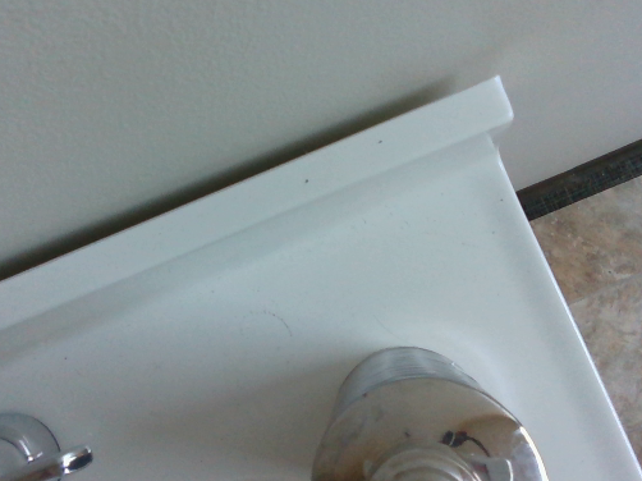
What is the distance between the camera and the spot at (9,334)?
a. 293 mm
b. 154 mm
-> a.
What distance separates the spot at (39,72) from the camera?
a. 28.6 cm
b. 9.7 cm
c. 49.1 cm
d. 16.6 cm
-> d.
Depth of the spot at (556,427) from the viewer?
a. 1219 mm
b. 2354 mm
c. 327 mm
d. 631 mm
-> c.
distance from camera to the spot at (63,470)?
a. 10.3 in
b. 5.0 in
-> a.
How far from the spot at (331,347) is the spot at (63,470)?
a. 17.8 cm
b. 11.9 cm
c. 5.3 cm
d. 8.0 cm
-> b.
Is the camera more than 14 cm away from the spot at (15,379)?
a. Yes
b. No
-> a.
